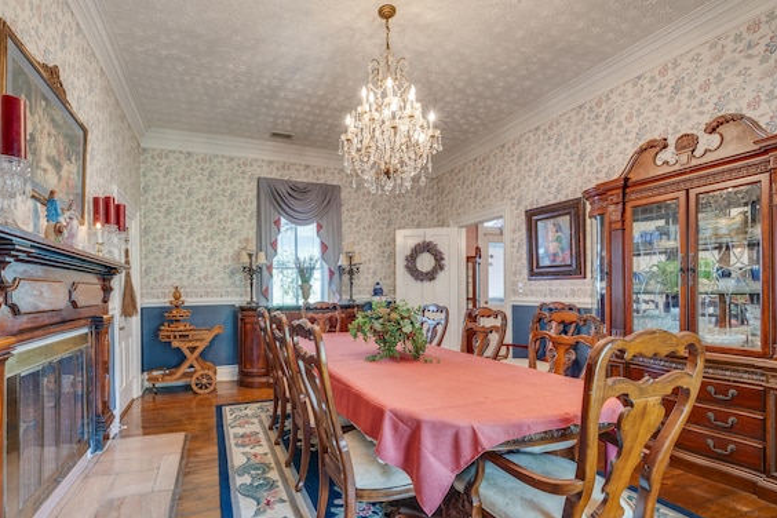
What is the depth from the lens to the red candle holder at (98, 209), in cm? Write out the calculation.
Opposite edges: (97, 195), (97, 226)
Physical size parallel to the image plane: about 21.2 cm
Size in the image = 226 - 195 = 31 px
Focal length: about 390 px
Distance from the camera = focal length * physical size / size in the image = 390 * 21.2 / 31 = 266.7 cm
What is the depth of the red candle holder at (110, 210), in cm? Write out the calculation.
Opposite edges: (109, 195), (109, 224)
Physical size parallel to the image plane: about 20.8 cm
Size in the image = 224 - 195 = 29 px
Distance from the camera = focal length * physical size / size in the image = 390 * 20.8 / 29 = 279.7 cm
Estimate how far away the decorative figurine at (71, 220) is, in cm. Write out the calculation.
Opposite edges: (71, 200), (70, 245)
Physical size parallel to the image plane: about 26.0 cm
Size in the image = sqrt((71 - 70)^2 + (245 - 200)^2) = 45 px
Distance from the camera = focal length * physical size / size in the image = 390 * 26.0 / 45 = 225.3 cm
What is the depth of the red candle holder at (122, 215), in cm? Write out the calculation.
Opposite edges: (121, 203), (122, 231)
Physical size parallel to the image plane: about 22.0 cm
Size in the image = sqrt((122 - 121)^2 + (231 - 203)^2) = 28 px
Distance from the camera = focal length * physical size / size in the image = 390 * 22.0 / 28 = 306.4 cm
